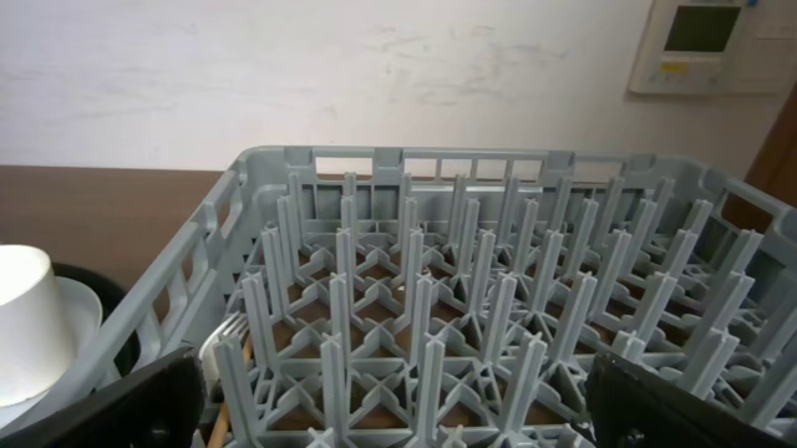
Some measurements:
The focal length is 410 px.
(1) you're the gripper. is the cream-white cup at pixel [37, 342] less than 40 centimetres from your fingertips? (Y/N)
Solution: Y.
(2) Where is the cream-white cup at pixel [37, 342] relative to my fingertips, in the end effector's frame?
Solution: Left 22.4 centimetres, then down 10.1 centimetres, then forward 12.3 centimetres.
